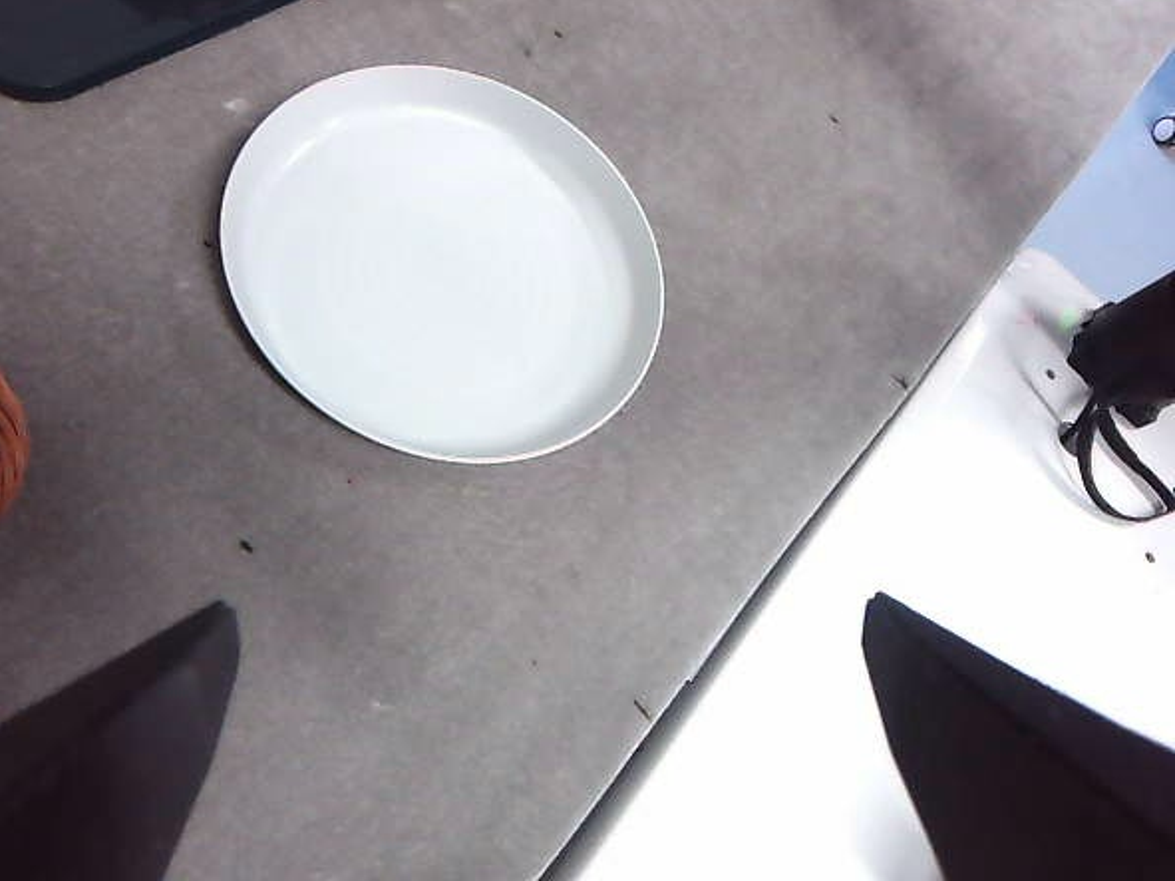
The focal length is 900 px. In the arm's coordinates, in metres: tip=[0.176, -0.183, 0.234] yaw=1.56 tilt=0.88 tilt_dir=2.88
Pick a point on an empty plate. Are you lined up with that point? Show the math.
Empty plate: at (442, 257)
Spot straight below the gripper: (375, 779)
Error right in the image ≈ 0.008 m
Error up in the image ≈ 0.206 m
Image right, in the arm's axes = (cos(yaw), sin(yaw)) = (cos(1.56), sin(1.56)) = (0.011, 1.000)
Image up, in the arm's axes = (-sin(yaw), cos(yaw)) = (-1.000, 0.011)
Move = error right × image right + error up × image up = 0.008 × (0.011, 1.000) + 0.206 × (-1.000, 0.011) = (-0.206, 0.010) m
Target = tip + move = (0.176, -0.183) + (-0.206, 0.010) = (-0.030, -0.173) m
Distance to move = √((-0.206)² + 0.010²) = 0.206 m
Lined up (within 0.02 m)? 0.206 ≥ 0.02, so no
